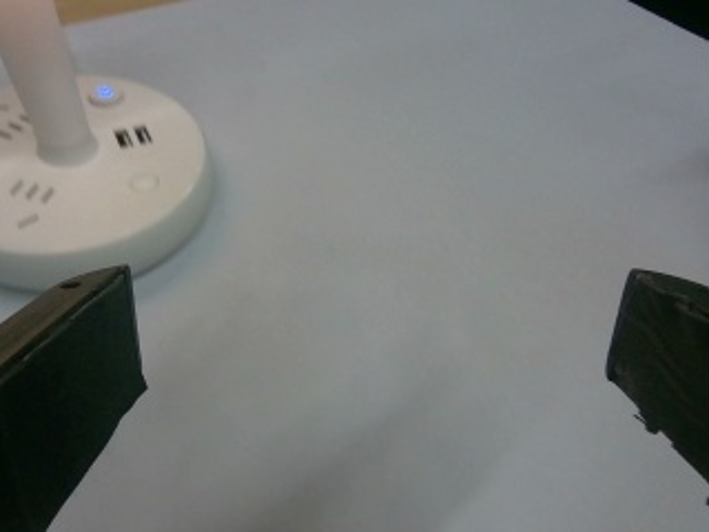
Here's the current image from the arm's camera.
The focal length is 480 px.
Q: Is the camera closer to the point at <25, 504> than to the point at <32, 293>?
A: Yes
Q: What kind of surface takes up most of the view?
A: A plain, pale grey-blue flat surface
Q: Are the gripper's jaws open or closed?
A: The gripper's jaws are open, with nothing held between them.
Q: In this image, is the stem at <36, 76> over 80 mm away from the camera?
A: Yes
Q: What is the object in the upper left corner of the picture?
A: It is a round white base with a post rising from it, power outlet slots and two USB ports.
